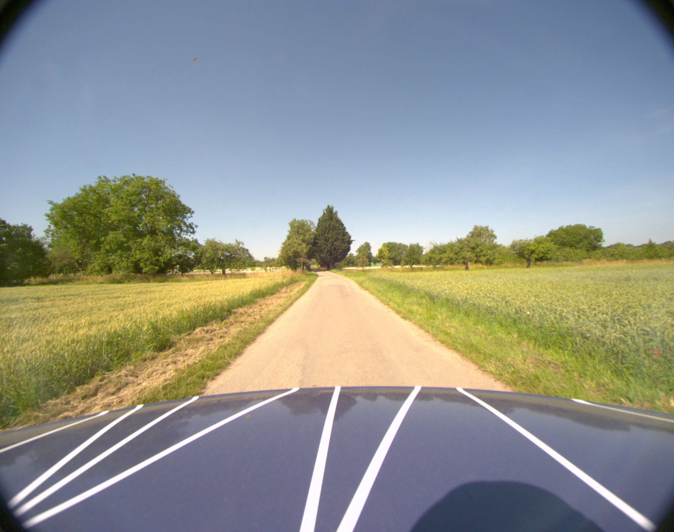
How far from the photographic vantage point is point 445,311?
23.6ft

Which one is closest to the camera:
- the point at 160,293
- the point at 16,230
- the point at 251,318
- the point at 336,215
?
the point at 251,318

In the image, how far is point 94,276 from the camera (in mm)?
28440

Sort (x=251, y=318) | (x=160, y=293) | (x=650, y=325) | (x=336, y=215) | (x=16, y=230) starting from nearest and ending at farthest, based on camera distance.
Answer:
(x=650, y=325), (x=251, y=318), (x=160, y=293), (x=16, y=230), (x=336, y=215)

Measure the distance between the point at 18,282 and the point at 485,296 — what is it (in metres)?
44.5

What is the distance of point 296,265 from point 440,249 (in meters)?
21.7

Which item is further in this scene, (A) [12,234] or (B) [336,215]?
(B) [336,215]

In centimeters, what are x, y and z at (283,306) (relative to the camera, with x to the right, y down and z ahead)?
(-221, 152, 960)

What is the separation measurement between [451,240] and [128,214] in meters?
43.3

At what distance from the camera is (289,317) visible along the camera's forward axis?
26.6ft

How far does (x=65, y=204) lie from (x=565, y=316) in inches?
1629

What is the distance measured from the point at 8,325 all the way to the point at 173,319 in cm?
516

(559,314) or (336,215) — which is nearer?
(559,314)

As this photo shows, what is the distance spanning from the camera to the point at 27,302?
1203 cm

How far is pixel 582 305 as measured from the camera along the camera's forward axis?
5.12 meters

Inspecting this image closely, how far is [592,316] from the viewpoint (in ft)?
14.3

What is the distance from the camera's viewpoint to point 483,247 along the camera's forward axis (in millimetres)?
31357

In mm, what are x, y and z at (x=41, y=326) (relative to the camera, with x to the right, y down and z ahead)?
(-7612, 1487, 6079)

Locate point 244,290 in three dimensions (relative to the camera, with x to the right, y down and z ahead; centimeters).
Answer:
(-483, 112, 1222)

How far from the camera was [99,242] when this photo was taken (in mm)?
31499

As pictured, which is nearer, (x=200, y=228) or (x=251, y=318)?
(x=251, y=318)

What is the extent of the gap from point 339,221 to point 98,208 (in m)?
48.4

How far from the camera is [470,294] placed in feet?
24.6
